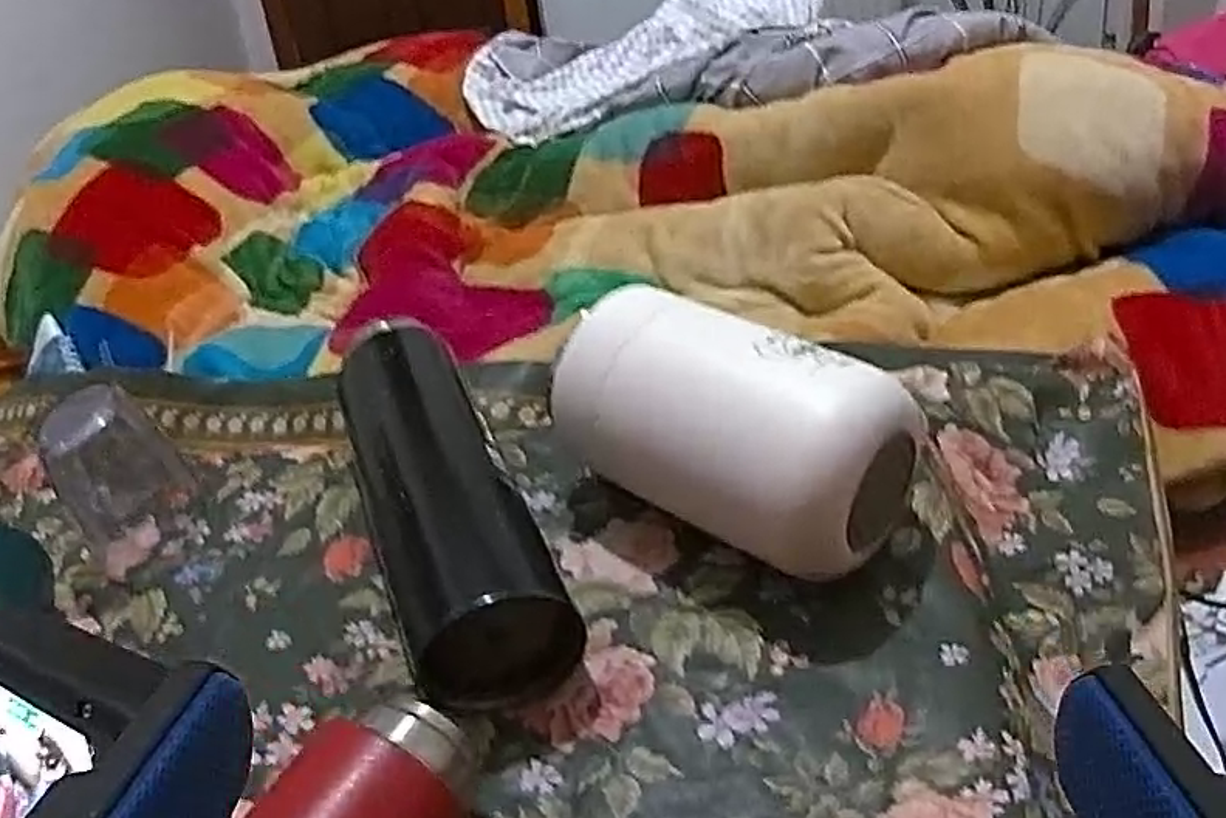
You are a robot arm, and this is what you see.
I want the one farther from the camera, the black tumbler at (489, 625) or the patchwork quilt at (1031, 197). the patchwork quilt
